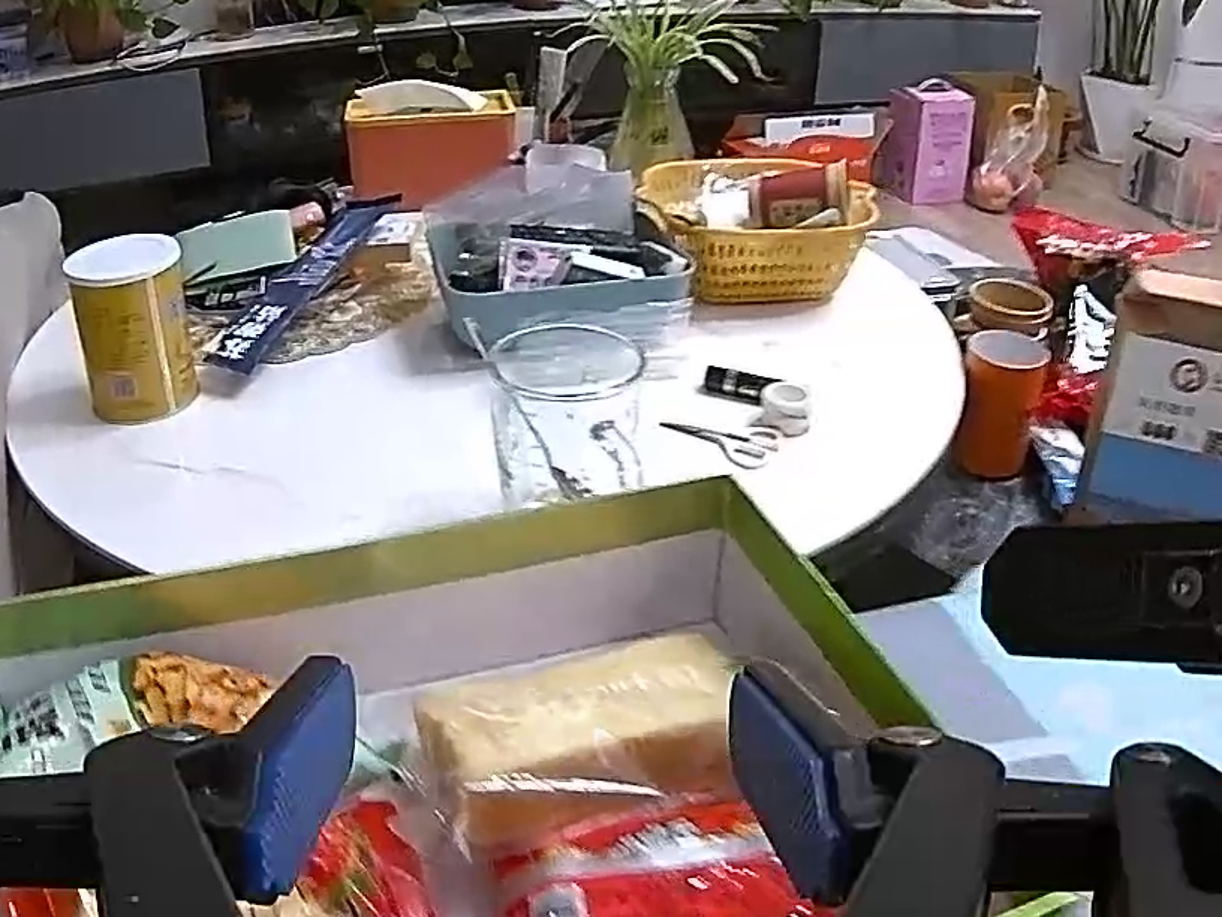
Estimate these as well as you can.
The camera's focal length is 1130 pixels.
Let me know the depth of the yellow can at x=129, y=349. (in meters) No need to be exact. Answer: About 0.74 meters.
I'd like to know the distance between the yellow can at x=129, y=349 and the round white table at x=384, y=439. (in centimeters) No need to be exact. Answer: About 19 centimeters.
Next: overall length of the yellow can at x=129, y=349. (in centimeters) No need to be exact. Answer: About 13 centimeters.
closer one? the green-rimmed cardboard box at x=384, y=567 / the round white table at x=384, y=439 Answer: The green-rimmed cardboard box.
